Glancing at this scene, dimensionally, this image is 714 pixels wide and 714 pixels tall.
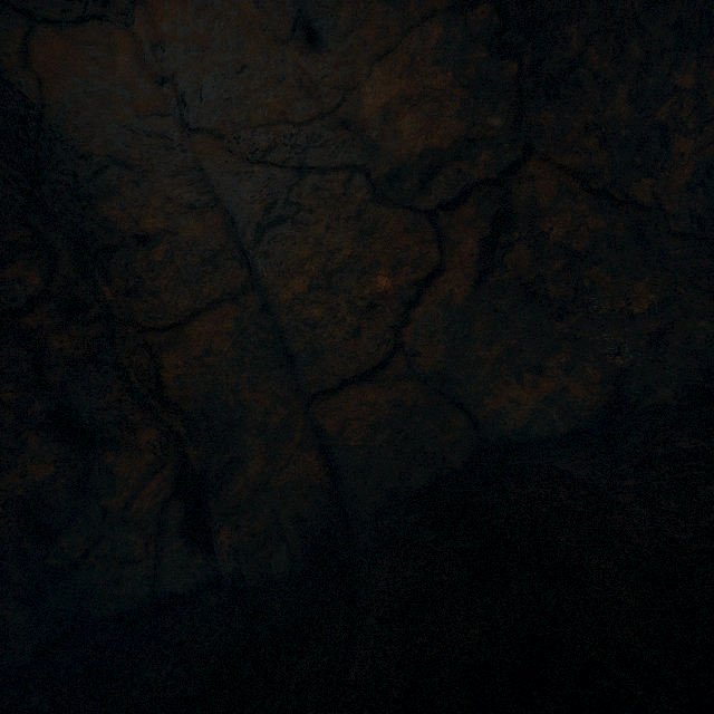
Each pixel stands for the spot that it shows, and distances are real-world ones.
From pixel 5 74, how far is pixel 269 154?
2.02m

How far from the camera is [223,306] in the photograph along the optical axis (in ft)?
11.7

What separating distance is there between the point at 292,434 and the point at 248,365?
831 mm

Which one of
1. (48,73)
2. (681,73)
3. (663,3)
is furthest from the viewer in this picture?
(681,73)

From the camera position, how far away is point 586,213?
341 cm

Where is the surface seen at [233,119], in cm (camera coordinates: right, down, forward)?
(-111, -213, 321)

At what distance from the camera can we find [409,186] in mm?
3502

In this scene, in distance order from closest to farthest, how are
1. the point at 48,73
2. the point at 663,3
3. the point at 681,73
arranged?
the point at 48,73
the point at 663,3
the point at 681,73

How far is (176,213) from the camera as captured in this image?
11.2ft

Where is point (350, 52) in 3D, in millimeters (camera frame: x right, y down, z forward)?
(-55, -2704, 3176)

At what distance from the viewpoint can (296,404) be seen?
3443 millimetres

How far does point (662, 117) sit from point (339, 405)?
4.43 m

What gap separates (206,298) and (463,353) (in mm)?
2615

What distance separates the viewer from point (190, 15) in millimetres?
2814

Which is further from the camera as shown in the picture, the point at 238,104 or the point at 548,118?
the point at 548,118

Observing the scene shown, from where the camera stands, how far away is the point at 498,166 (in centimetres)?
355

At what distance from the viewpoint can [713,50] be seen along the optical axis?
354cm

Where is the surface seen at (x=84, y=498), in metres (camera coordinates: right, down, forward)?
(-2.78, 1.44, 3.63)

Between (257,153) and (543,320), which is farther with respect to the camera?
(543,320)

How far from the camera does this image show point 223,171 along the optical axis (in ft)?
11.1

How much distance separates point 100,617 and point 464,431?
12.4ft

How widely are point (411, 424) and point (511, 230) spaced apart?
87.2 inches

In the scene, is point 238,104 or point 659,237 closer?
point 238,104
